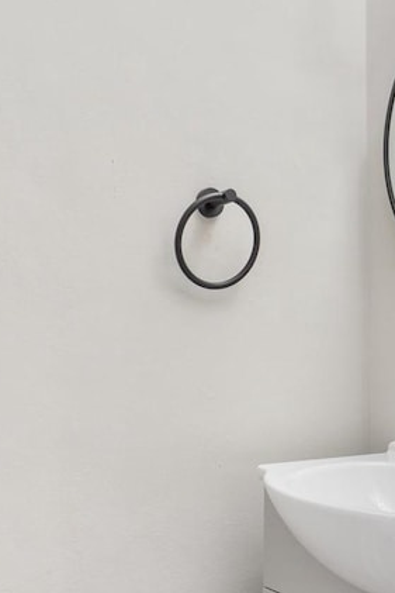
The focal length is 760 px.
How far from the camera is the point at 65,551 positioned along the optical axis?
4.08 feet

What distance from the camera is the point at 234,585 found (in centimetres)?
141

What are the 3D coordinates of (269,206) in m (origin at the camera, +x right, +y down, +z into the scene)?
(0.14, -0.17, 1.53)

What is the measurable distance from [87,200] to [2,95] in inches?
8.0

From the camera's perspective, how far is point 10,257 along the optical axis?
4.08ft

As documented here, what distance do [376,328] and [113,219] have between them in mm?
630

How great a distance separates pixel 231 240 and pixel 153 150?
8.6 inches

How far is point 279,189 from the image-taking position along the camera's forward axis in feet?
5.09

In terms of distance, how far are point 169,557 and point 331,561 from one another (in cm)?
42

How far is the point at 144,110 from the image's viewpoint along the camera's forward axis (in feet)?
4.60

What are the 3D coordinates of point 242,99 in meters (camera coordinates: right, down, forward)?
(0.09, -0.37, 1.52)

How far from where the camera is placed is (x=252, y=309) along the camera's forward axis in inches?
58.7

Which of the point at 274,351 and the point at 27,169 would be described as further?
the point at 274,351

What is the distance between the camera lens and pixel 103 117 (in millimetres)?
1358

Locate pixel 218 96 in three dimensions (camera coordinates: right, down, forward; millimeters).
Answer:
(43, -367, 1489)

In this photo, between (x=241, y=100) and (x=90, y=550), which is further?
(x=241, y=100)

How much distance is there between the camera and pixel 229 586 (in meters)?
1.40

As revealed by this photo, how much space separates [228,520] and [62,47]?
88 cm

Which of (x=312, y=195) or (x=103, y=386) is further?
(x=312, y=195)

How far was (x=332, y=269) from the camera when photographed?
161 centimetres

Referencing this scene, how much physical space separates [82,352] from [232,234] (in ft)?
1.26
